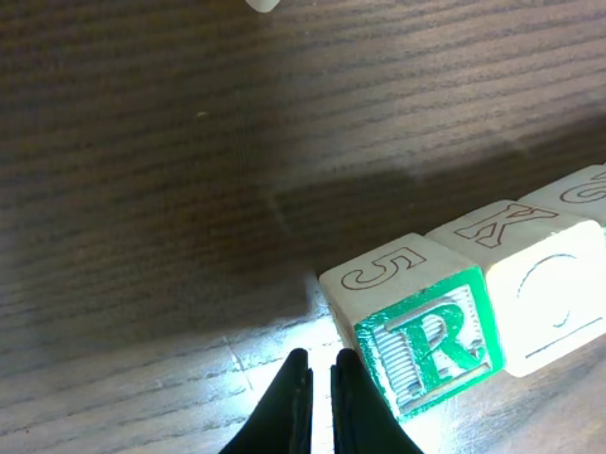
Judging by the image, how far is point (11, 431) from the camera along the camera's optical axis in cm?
10.2

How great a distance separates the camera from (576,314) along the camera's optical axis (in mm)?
92

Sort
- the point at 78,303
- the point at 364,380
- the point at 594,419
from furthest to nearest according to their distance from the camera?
1. the point at 594,419
2. the point at 78,303
3. the point at 364,380

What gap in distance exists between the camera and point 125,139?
3.70 inches

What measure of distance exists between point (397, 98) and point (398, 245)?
0.038 meters

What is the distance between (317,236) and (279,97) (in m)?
0.036

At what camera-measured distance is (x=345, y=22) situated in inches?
3.87

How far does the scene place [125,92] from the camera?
92 millimetres

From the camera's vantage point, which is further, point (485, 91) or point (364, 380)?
point (485, 91)

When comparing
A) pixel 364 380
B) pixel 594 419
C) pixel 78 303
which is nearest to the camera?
pixel 364 380

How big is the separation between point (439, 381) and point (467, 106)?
0.071 meters

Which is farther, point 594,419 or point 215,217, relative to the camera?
point 594,419

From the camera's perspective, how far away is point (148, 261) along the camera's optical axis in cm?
10.0

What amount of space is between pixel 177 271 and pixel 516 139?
9.9 cm

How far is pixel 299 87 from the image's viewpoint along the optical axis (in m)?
0.099

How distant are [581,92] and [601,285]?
59 mm

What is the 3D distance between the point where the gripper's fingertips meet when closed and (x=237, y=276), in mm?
30

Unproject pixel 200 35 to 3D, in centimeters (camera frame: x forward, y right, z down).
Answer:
(9.3, -2.3, -4.3)

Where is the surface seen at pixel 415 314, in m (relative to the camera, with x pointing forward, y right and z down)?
(0.083, 0.023, 0.018)

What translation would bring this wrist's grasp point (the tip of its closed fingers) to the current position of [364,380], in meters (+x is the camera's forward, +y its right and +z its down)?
(-0.017, 0.009, -0.004)

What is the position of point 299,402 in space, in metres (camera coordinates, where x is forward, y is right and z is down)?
(0.078, -0.001, 0.033)

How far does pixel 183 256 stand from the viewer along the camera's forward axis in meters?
0.102

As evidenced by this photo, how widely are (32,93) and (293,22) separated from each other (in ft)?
0.194

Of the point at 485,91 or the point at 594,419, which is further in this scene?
the point at 594,419

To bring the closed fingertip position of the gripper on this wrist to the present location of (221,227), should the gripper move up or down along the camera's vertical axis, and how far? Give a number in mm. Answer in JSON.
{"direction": "up", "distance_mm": 34}

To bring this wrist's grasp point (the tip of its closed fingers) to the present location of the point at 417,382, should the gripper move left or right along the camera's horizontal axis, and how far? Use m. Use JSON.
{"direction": "right", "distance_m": 0.021}

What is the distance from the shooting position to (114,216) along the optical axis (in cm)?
9.7
